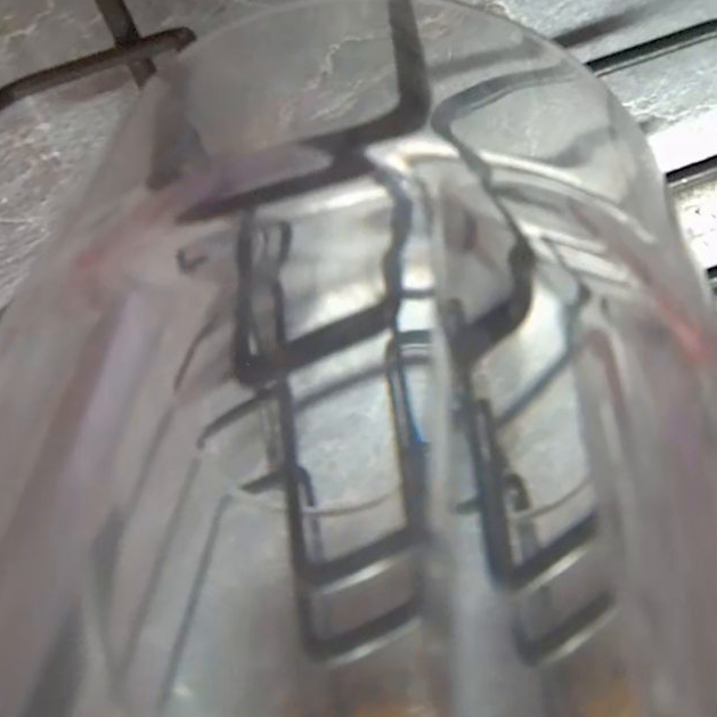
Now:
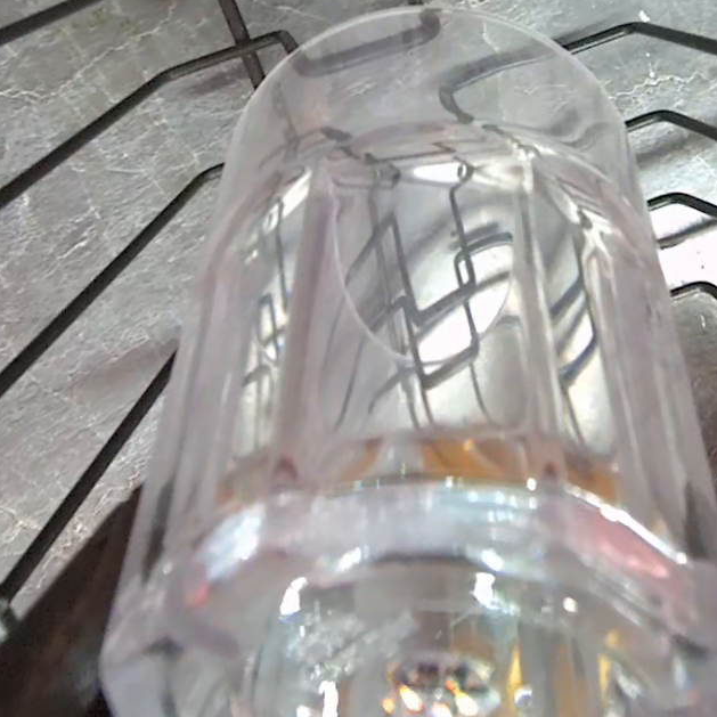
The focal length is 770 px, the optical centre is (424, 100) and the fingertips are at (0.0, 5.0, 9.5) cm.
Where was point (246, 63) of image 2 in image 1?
[135, 72]
